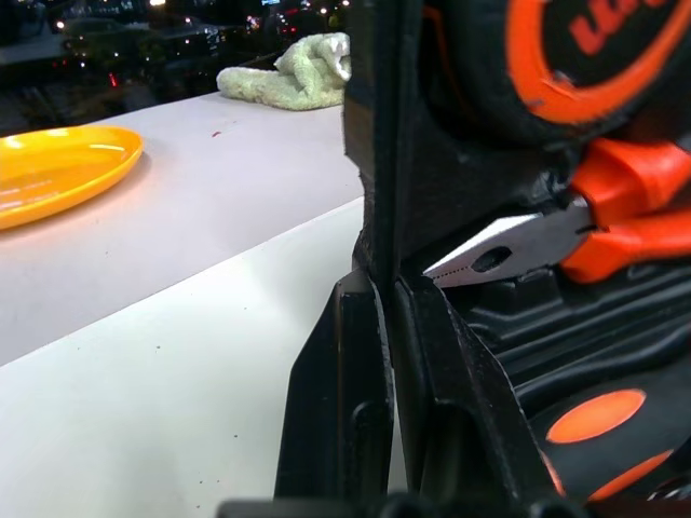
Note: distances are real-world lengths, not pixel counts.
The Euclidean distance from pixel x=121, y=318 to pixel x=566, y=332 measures 0.177 meters.
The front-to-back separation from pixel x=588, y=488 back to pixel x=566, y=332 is 0.023 meters.
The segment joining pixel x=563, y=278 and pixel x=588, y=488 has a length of 0.057 meters.
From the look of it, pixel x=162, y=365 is 0.165 meters from the camera.
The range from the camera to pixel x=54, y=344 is 0.182 meters.
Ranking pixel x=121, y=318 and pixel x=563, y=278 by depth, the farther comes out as pixel x=121, y=318.
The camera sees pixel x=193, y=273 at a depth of 0.210 meters.
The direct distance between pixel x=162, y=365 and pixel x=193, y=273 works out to 0.057 meters.
